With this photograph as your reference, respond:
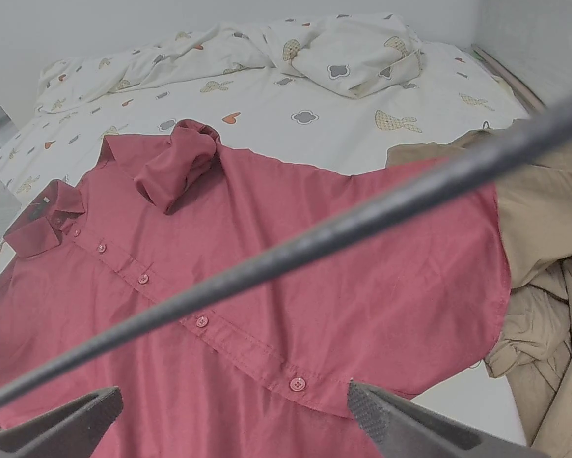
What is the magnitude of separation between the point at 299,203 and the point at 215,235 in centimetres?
10.2

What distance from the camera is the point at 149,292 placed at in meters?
0.239

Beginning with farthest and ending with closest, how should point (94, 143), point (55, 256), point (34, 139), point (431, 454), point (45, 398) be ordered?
point (34, 139)
point (94, 143)
point (55, 256)
point (45, 398)
point (431, 454)

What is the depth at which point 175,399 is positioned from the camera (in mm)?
169

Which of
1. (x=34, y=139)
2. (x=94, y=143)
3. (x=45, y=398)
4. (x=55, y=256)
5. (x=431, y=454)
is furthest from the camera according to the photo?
(x=34, y=139)

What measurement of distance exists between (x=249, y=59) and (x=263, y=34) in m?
0.082

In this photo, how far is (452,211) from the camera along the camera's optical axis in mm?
222

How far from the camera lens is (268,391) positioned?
175mm

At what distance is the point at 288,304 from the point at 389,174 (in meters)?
0.182

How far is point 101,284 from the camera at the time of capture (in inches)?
9.78

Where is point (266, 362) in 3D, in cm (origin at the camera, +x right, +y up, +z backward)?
(-1.3, -10.7, -18.7)

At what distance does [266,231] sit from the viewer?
0.901 ft

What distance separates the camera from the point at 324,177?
318mm

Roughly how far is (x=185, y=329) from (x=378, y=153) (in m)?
0.347

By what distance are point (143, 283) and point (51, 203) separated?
1.095 ft

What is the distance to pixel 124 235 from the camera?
0.956 ft

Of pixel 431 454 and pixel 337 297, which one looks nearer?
pixel 431 454

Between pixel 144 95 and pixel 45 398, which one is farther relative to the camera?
pixel 144 95

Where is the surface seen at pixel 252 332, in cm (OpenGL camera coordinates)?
(-2.7, -8.8, -20.5)

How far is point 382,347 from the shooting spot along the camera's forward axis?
0.185 m

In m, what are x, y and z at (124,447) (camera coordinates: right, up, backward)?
(-0.126, -0.177, -0.132)

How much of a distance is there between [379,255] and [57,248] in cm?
44.2

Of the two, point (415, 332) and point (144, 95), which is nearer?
point (415, 332)
